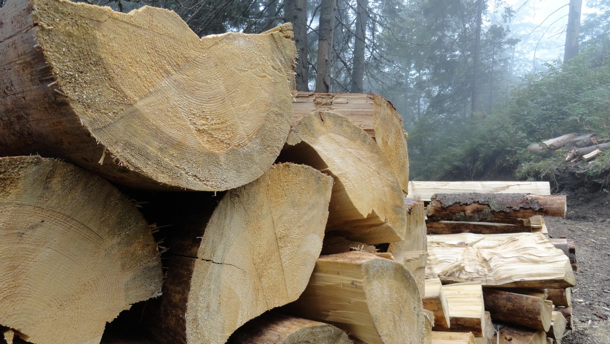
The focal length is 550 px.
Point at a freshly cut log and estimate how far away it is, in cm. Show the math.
Pixel: (499, 259)
Edges: (428, 253), (571, 267)
Apparent span = √((571 − 428)² + (267 − 253)²) = 144 px
True span ≈ 78.1 cm
Depth = focal length × true span ÷ apparent span = 550 × 78.1 ÷ 144 = 298.3 cm
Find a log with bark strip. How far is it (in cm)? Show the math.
Pixel: (494, 207)
Edges: (427, 209), (565, 206)
Apparent span = √((565 − 427)² + (209 − 206)²) = 138 px
True span ≈ 92.0 cm
Depth = focal length × true span ÷ apparent span = 550 × 92.0 ÷ 138 = 366.7 cm
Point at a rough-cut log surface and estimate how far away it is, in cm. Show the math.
Pixel: (475, 188)
Edges: (409, 189), (549, 186)
Apparent span = √((549 − 409)² + (189 − 186)²) = 140 px
True span ≈ 111.5 cm
Depth = focal length × true span ÷ apparent span = 550 × 111.5 ÷ 140 = 438.0 cm
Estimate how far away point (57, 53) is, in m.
1.42
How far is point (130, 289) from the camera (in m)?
1.62
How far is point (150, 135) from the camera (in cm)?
152.0
